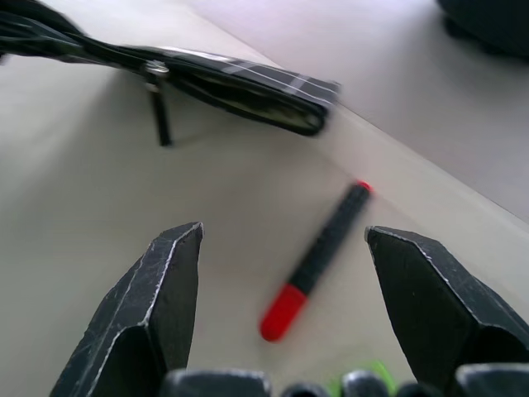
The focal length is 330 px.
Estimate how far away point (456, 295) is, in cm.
6.2
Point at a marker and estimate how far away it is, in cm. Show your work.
Location: (291, 299)
Endpoints: (305, 254), (326, 268)
Apparent size = √((326 - 305)² + (268 - 254)²) = 25 px
Physical size ≈ 1.5 cm
Depth = focal length × physical size / apparent size = 330 × 1.5 / 25 = 19.8 cm
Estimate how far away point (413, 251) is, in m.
0.077
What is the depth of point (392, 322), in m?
0.086
